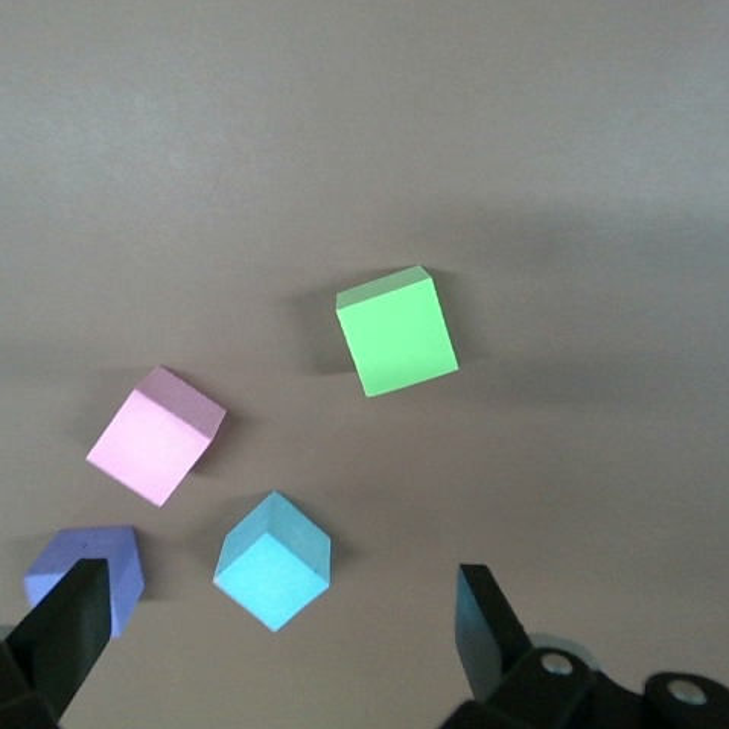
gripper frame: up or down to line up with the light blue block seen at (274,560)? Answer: Down.
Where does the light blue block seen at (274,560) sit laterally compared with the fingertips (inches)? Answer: 0.9 in to the left.
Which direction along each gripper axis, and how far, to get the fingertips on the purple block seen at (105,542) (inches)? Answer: 6.2 in to the left, 3.8 in down, 11.3 in forward.
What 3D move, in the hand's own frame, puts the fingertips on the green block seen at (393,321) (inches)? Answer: 2.1 in to the right, 2.9 in up, 7.8 in forward.
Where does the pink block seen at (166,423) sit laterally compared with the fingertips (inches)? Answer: 3.6 in to the left.
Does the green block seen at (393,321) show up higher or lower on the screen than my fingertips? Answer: Higher.
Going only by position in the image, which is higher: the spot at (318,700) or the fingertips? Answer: The fingertips.
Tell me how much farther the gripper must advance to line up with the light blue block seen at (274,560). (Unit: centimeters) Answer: 24.1 cm.
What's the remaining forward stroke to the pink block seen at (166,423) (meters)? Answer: 0.221 m.
